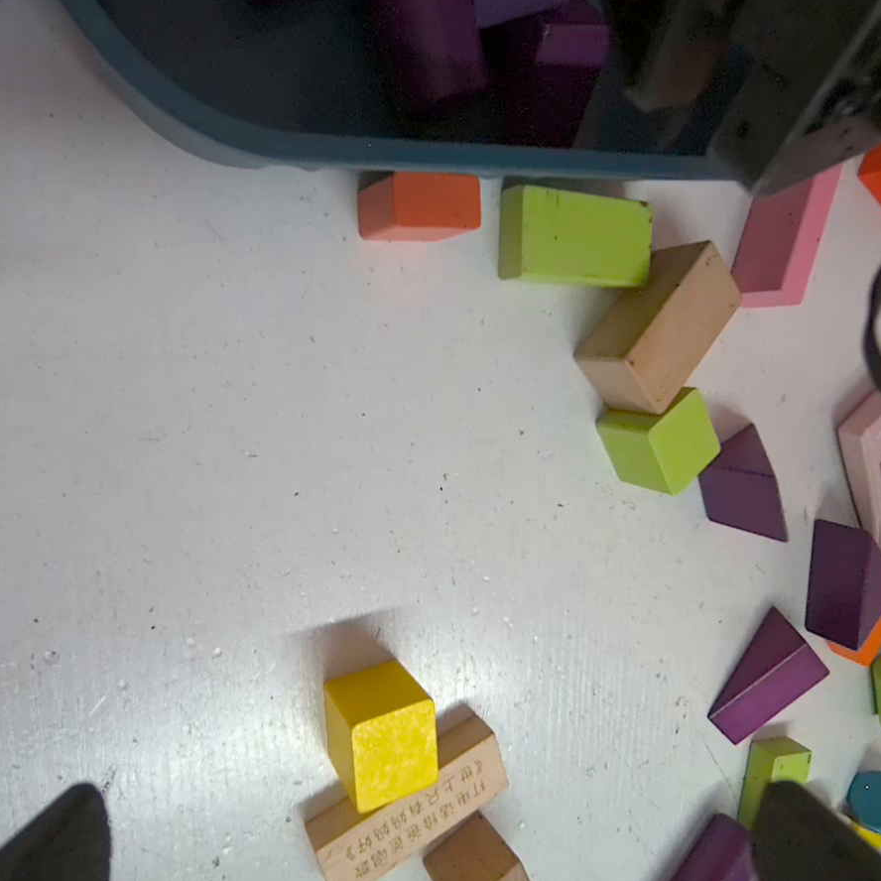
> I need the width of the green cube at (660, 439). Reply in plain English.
Best guess: 4.1 cm.
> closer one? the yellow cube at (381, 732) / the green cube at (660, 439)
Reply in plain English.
The yellow cube is closer.
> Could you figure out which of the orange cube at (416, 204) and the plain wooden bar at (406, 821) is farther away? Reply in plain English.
The plain wooden bar is deeper.
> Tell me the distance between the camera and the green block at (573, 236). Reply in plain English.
Roughly 23.7 cm from the viewpoint.
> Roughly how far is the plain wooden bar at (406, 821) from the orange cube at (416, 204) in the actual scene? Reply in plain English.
My estimate is 19.6 cm.
